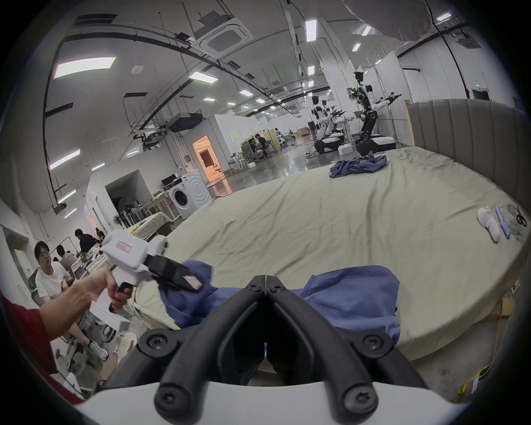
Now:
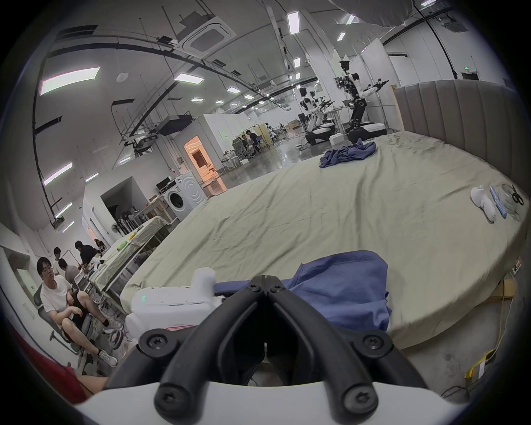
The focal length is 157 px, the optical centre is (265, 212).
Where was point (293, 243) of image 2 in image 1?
[302, 252]
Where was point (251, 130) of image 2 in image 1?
[260, 134]
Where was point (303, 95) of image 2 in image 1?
[315, 103]
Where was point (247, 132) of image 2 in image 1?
[256, 136]
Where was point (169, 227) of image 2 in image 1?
[172, 224]
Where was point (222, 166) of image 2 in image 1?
[229, 168]
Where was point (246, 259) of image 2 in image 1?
[252, 265]
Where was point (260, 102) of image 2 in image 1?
[272, 107]
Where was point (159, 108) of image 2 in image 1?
[171, 104]
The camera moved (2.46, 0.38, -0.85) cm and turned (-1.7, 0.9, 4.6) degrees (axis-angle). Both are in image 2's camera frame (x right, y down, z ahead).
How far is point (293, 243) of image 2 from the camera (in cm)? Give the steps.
Same point in image 1: (302, 252)
Lens distortion: small
With the camera's turn undone = (302, 252) rotated by (1.7, -0.9, -4.6) degrees = (302, 244)
Parallax in x = 302 - 293 = 9 px, too small to triangulate
Depth by eye ≈ 42.1 cm
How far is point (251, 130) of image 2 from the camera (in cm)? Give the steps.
Same point in image 1: (260, 134)
Lens distortion: too large to triangulate
Depth by eye ≈ 693.9 cm
